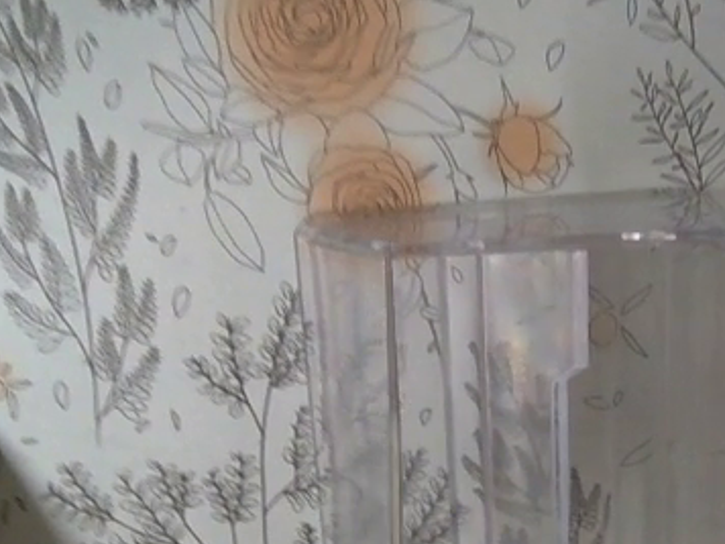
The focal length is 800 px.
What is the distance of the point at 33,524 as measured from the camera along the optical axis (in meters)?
0.194

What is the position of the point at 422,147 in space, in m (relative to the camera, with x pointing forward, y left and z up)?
(0.184, -0.014, 0.028)

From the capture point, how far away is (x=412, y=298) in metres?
0.189

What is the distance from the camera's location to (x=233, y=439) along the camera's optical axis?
19.3 centimetres

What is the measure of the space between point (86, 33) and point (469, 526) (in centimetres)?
14.7

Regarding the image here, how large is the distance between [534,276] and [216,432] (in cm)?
8.6

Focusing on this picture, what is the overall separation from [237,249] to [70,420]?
5.8 centimetres

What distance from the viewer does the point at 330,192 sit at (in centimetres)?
18.5

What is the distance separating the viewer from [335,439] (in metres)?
0.194

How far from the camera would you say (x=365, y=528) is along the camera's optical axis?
0.198 meters

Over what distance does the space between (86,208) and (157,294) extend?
2.5cm

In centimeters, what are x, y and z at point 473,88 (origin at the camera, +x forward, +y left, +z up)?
(18.2, -2.5, 4.1)

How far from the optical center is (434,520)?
0.649 feet

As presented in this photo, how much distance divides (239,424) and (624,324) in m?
0.097

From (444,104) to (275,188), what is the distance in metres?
0.043

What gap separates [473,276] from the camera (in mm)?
189

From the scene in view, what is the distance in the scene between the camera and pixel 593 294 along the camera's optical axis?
190 mm

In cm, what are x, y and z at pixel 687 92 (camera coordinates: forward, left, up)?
(18.4, -7.5, 4.1)
